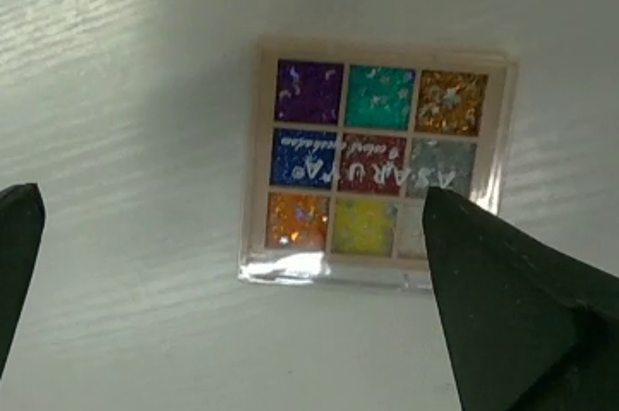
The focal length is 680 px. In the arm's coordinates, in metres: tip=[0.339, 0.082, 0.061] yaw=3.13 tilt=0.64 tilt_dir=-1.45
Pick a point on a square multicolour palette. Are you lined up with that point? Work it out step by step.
Square multicolour palette: pixel (379, 166)
Where the gripper would land if lowered vertically: (252, 146)
Offset right in the image ≈ 0.037 m
Offset up in the image ≈ -0.006 m
Image right, in the arm's axes = (cos(yaw), sin(yaw)) = (cos(3.13), sin(3.13)) = (-1.000, 0.012)
Image up, in the arm's axes = (-sin(yaw), cos(yaw)) = (-0.012, -1.000)
Move = offset right × image right + offset up × image up = 0.037 × (-1.000, 0.012) + (-0.006) × (-0.012, -1.000) = (-0.037, 0.006) m
Target = tip + move = (0.339, 0.082) + (-0.037, 0.006) = (0.302, 0.088) m
Distance to move = √((-0.037)² + 0.006²) = 0.037 m
Lined up (within 0.02 m)? 0.037 ≥ 0.02, so no
